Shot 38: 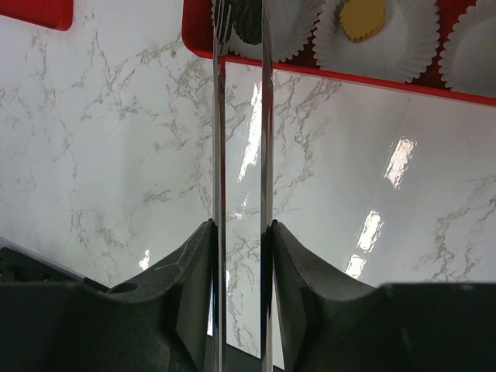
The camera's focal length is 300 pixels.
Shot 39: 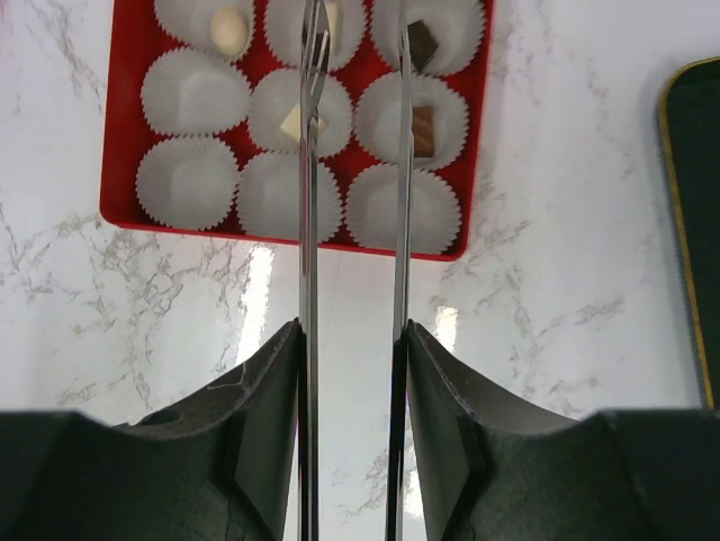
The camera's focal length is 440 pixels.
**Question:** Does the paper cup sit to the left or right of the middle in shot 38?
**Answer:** Right

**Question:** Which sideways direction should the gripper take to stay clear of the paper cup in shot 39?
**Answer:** Right

